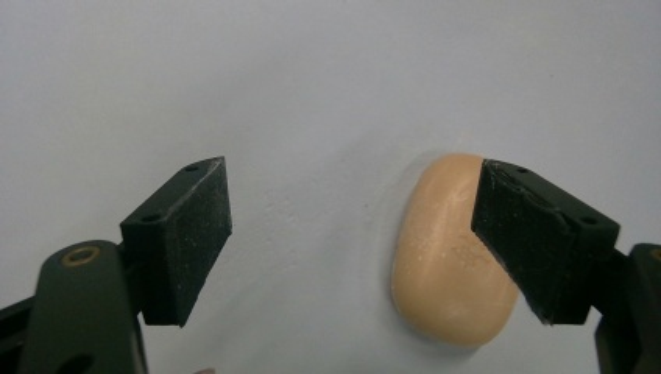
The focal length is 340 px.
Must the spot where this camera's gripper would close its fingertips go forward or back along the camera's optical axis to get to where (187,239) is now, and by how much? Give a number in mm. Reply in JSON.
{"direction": "back", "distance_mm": 29}

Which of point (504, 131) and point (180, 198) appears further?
point (504, 131)

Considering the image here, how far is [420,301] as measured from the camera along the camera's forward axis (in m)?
0.15

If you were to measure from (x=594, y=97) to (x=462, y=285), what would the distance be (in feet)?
0.55

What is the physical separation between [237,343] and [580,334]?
16.6 cm

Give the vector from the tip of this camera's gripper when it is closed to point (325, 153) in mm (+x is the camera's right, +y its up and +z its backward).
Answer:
(-8, 14, -79)

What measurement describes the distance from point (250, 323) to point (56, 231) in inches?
4.05

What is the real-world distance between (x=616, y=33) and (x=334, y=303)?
0.883 feet

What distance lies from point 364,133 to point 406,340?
4.31 inches

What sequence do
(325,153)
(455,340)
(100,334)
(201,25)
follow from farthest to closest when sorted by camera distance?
(201,25)
(325,153)
(455,340)
(100,334)

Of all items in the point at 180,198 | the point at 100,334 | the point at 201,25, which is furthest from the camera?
the point at 201,25

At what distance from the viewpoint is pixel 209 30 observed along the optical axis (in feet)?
0.69

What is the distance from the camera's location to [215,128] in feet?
0.61

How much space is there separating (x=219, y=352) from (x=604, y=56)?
0.30m

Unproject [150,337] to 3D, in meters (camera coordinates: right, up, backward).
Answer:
(-0.079, -0.066, -0.148)

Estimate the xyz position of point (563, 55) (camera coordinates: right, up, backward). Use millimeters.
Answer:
(157, 89, -226)

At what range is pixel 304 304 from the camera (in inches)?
6.24

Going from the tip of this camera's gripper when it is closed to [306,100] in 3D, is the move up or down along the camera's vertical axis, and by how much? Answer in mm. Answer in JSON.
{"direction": "up", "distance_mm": 46}

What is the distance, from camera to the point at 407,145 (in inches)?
7.58

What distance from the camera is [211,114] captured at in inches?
7.44

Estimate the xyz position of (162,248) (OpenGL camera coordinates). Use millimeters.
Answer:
(-35, -13, -70)

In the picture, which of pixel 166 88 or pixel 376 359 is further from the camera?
pixel 166 88

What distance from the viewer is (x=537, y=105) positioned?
21.0cm

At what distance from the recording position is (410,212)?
16.5 centimetres

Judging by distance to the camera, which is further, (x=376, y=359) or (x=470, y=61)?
(x=470, y=61)

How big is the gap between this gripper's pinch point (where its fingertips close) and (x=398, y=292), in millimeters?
72

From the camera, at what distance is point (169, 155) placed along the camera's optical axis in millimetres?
179
